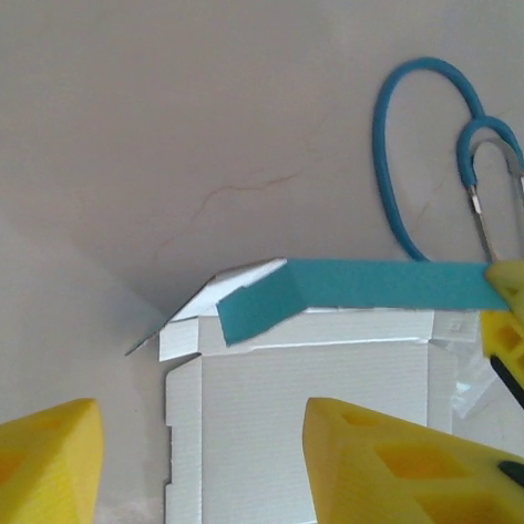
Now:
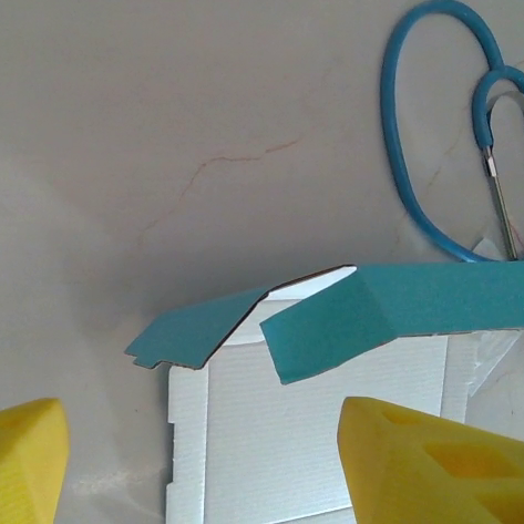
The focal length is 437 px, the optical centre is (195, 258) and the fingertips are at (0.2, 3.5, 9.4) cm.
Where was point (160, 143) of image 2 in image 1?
[176, 173]
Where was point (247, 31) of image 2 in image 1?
[254, 82]
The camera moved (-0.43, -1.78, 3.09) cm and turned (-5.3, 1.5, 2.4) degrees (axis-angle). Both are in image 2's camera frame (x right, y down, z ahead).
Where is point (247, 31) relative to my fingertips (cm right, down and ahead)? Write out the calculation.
In image 1: (254, 82)
Lens distortion: small
With the camera's turn undone = (254, 82) rotated by (5.3, -1.5, -2.4) degrees = (236, 31)
Parallax in x = 236 - 247 = -11 px
Pixels from centre = 236 - 195 = 41 px
Depth = (focal length * move right - pixels from centre * move ahead) / parallax = (437 * (-0.43) - 41 * 3.09) / (-11) = (-187.91 - 126.69) / (-11) = -314.6 / (-11) = 28.6 cm
Right of the camera = (x - centre x) * depth / focal length = (247 - 195) * 28.6 / 437 = 3.4 cm
Down from the camera = (y - centre y) * depth / focal length = (31 - 258) * 28.6 / 437 = -14.9 cm
From the fingertips = (right, down, depth) - fingertips = (3.4, -14.9, 28.6) - (0.2, 3.5, 9.4) = (3.2, -18.4, 19.2) cm
Between the fingers? no
